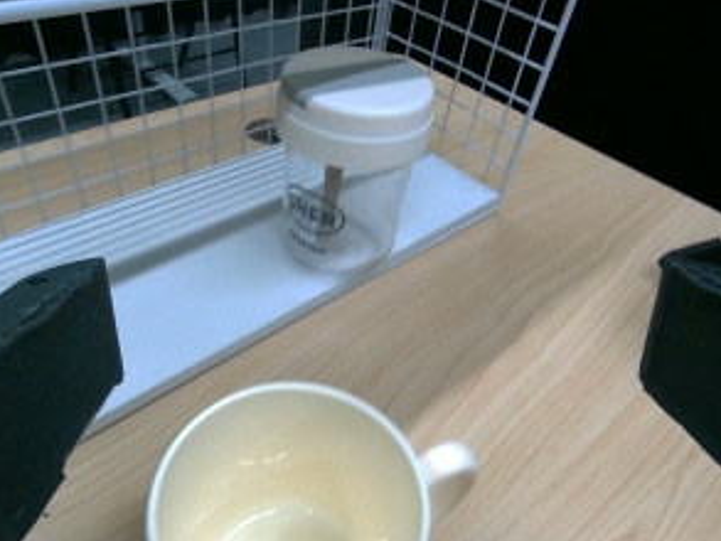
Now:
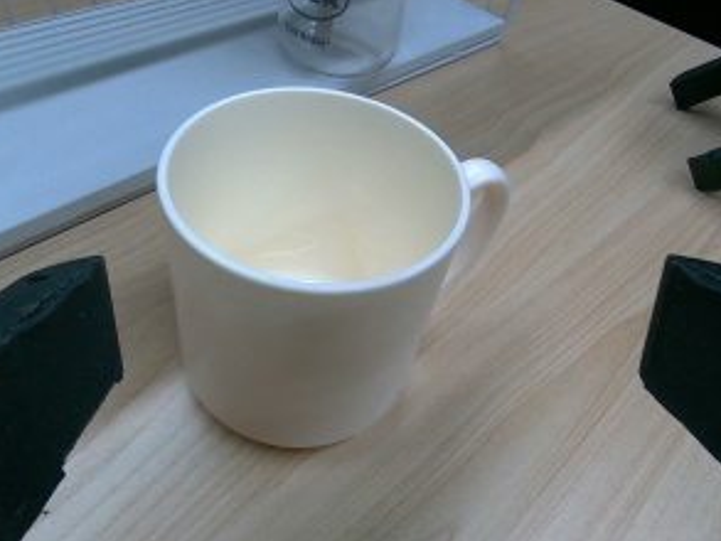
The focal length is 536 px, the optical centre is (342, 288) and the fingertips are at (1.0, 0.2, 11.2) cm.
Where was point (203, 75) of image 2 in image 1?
[210, 275]
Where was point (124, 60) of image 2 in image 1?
[142, 258]
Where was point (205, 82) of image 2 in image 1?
[213, 282]
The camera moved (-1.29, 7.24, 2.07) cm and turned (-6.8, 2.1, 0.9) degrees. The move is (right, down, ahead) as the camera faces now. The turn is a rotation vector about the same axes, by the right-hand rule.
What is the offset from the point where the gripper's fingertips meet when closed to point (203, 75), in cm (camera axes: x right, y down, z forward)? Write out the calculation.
Match in image 1: (210, 275)
Lens distortion: small
Corrected for the turn = (210, 275) rotated by (6.8, -2.1, -0.9) degrees = (187, 213)
Shift in y = 213 - 75 = 138 px
Pixels from centre = 213 - 288 = -75 px
Depth = (focal length · move down - pixels from centre · move ahead) / shift = (536 · 7.24 - (-75) · 2.07) / 138 = (3880.64 - (-155.25)) / 138 = 4035.89 / 138 = 29.2 cm
Right of the camera = (x - centre x) · depth / focal length = (203 - 342) · 29.2 / 536 = -7.6 cm
Down from the camera = (y - centre y) · depth / focal length = (75 - 288) · 29.2 / 536 = -11.6 cm
From the fingertips = (right, down, depth) - fingertips = (-7.6, -11.6, 29.2) - (1.0, 0.2, 11.2) = (-8.6, -11.8, 18.0) cm
Would the fingertips close on that exact spot? no
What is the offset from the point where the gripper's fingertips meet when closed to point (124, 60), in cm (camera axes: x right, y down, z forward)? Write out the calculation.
Match in image 1: (142, 258)
Lens distortion: small
Corrected for the turn = (142, 258) rotated by (6.8, -2.1, -0.9) degrees = (115, 196)
Shift in y = 196 - 60 = 136 px
Pixels from centre = 196 - 288 = -92 px
Depth = (focal length · move down - pixels from centre · move ahead) / shift = (536 · 7.24 - (-92) · 2.07) / 136 = (3880.64 - (-190.44)) / 136 = 4071.08 / 136 = 29.9 cm
Right of the camera ≈ -12.3 cm
Down from the camera ≈ -12.9 cm
From the fingertips = (right, down, depth) - fingertips = (-12.3, -12.9, 29.9) - (1.0, 0.2, 11.2) = (-13.3, -13.1, 18.7) cm
Would the fingertips close on that exact spot? no
